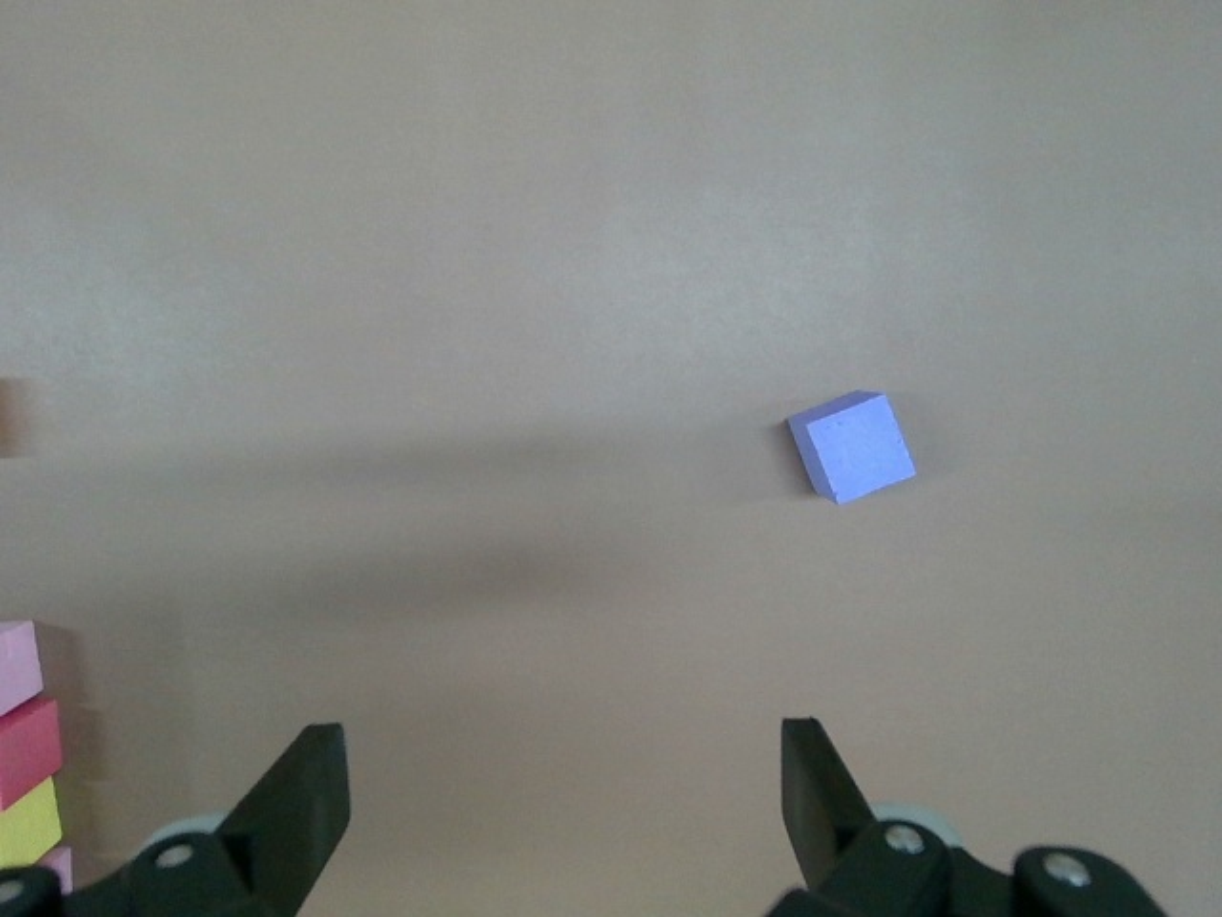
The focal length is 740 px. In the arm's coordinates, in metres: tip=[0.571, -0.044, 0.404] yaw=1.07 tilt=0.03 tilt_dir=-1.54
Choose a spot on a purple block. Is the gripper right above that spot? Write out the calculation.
Purple block: at (850, 440)
Where the gripper would land: (608, 470)
Error right in the image ≈ 0.167 m
Error up in the image ≈ 0.028 m
Image right, in the arm's axes = (cos(yaw), sin(yaw)) = (cos(1.07), sin(1.07)) = (0.480, 0.877)
Image up, in the arm's axes = (-sin(yaw), cos(yaw)) = (-0.877, 0.480)
Move = error right × image right + error up × image up = 0.167 × (0.480, 0.877) + 0.028 × (-0.877, 0.480) = (0.056, 0.160) m
New position = tip + move = (0.571, -0.044) + (0.056, 0.160) = (0.627, 0.116) m
Length of the move = √(0.056² + 0.160²) = 0.170 m
Lined up (within 0.02 m)? 0.170 ≥ 0.02, so no
